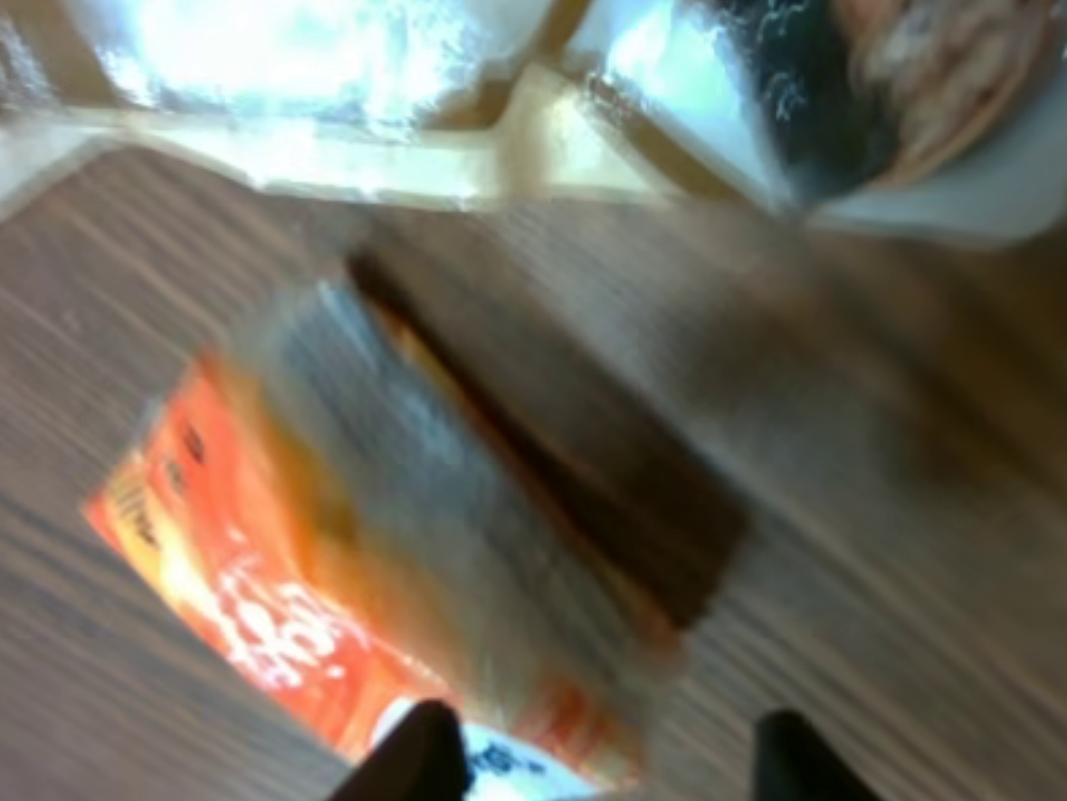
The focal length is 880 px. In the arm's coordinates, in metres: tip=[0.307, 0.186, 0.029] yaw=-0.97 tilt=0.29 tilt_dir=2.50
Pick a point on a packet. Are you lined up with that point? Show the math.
Packet: at (321, 509)
Spot straight below the gripper: (698, 555)
Error right in the image ~ -0.043 m
Error up in the image ~ 0.015 m
Image right, in the arm's axes = (cos(yaw), sin(yaw)) = (cos(-0.97), sin(-0.97)) = (0.565, -0.825)
Image up, in the arm's axes = (-sin(yaw), cos(yaw)) = (0.825, 0.565)
Move = error right * image right + error up * image up = -0.043 * (0.565, -0.825) + 0.015 * (0.825, 0.565) = (-0.012, 0.044) m
Target = tip + move = (0.307, 0.186) + (-0.012, 0.044) = (0.295, 0.230) m
Length of the move = sqrt((-0.012)**2 + 0.044**2) = 0.046 m
Lined up (within 0.02 m)? 0.046 >= 0.02, so no
